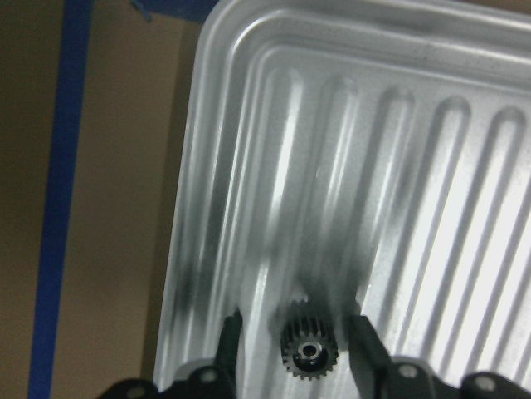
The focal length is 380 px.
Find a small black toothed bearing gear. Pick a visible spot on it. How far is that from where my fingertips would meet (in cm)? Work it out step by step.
Where the fingertips would meet: pixel (296, 341), depth ≈ 16.0 cm
Small black toothed bearing gear: pixel (309, 347), depth ≈ 14.5 cm
Forward = object depth − fingertip depth = 14.5 − 16.0 = -1.5 cm
Right of the fingertips ≈ 0.4 cm
Down from the fingertips ≈ -0.3 cm
Total distance = √(forward² + right² + down²) = √((-1.5)² + 0.4² + (-0.3)²) = 1.6 cm
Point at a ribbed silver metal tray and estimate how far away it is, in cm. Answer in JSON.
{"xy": [357, 165], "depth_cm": 13.7}
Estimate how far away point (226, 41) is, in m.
0.126
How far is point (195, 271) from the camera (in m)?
0.146
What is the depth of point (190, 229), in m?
0.141
